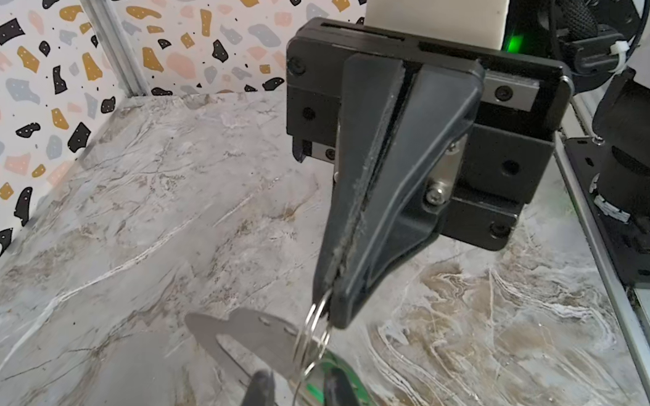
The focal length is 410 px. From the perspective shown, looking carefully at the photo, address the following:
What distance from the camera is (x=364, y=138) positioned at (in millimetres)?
124

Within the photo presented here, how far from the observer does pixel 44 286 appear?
49.8 cm

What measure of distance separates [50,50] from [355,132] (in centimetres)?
71.6

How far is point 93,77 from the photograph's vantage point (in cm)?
72.4

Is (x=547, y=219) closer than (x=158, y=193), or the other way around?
(x=547, y=219)

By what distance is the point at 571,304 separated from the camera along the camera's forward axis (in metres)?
0.421

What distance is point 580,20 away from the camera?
21.6cm

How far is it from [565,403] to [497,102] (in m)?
0.314

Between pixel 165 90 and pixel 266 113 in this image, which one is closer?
pixel 266 113

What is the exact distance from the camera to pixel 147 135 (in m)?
0.682

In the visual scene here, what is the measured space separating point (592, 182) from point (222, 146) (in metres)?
0.492

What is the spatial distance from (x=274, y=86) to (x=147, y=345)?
0.514 metres

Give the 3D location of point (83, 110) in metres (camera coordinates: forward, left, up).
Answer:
(0.707, 0.440, 0.157)

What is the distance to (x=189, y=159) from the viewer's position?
62.6 cm

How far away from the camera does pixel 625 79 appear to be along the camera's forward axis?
0.382 metres

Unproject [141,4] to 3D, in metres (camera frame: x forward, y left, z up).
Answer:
(0.707, 0.340, 0.341)

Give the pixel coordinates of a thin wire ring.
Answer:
(316,323)

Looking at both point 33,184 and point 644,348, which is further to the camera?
point 33,184
